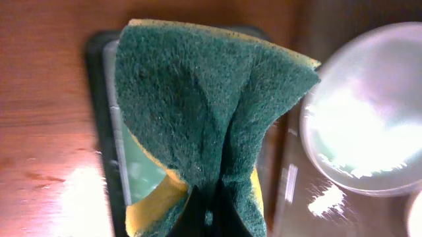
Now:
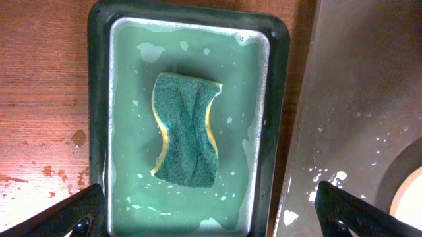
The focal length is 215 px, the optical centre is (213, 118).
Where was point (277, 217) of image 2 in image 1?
[280, 213]
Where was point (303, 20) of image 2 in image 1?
[296, 15]
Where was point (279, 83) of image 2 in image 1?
hidden
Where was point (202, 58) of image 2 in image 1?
hidden
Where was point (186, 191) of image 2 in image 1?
hidden
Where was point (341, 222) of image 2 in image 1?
on the gripper
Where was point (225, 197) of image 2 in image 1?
hidden
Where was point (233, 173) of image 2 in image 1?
hidden
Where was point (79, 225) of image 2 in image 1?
on the gripper
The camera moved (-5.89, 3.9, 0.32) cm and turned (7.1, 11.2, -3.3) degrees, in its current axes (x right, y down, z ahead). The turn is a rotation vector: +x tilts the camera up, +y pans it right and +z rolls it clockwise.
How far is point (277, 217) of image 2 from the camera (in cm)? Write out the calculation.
In image 1: (280, 213)
Lens distortion: small
With the camera's turn undone = (280, 213) rotated by (-7.1, -11.2, 3.3) degrees = (232, 245)
Disparity in x = 232 - 277 = -45 px
Pixels from centre = 232 - 213 = 19 px
Depth = (focal length · move right - pixels from centre · move ahead) / disparity = (215 · (-5.89) - 19 · 0.32) / (-45) = (-1266.35 - 6.08) / (-45) = -1272.43 / (-45) = 28.3 cm
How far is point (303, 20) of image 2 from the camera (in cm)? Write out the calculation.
In image 1: (296, 15)
Lens distortion: small
With the camera's turn undone = (296, 15) rotated by (-7.1, -11.2, 3.3) degrees = (252, 54)
Disparity in x = 252 - 303 = -51 px
Pixels from centre = 252 - 213 = 39 px
Depth = (focal length · move right - pixels from centre · move ahead) / disparity = (215 · (-5.89) - 39 · 0.32) / (-51) = (-1266.35 - 12.48) / (-51) = -1278.83 / (-51) = 25.1 cm
